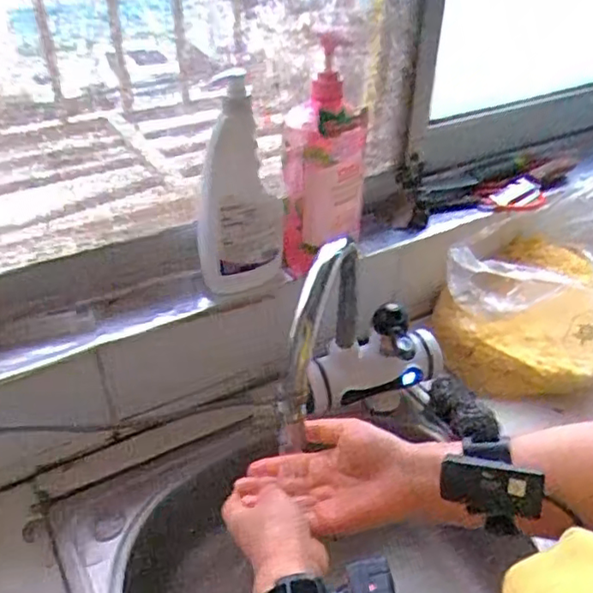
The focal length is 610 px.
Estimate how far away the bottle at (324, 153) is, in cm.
67.2
